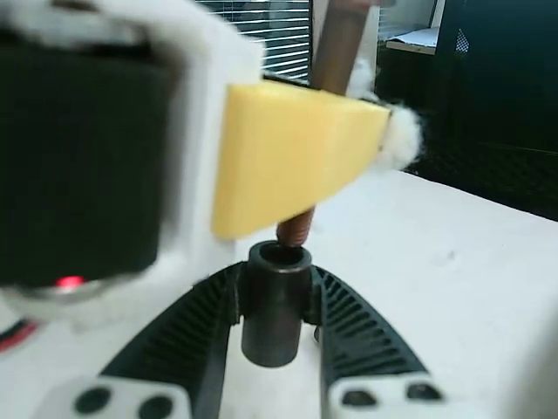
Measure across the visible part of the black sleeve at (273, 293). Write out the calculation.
Real size ≈ 4.0 cm
Opposite edges: (260, 366), (283, 244)
Size in the image = √((283 − 260)² + (366 − 244)²) = 124 px
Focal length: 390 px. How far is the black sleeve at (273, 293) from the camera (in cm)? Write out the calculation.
Distance = focal length × real size ÷ size in the image = 390 × 4.0 ÷ 124 = 12.6 cm
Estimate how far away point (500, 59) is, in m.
0.658
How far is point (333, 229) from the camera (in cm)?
35.9
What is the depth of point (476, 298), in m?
0.294
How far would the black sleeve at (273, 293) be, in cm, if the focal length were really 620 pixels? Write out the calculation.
Distance = focal length × real size ÷ size in the image = 620 × 4.0 ÷ 124 = 20.0 cm
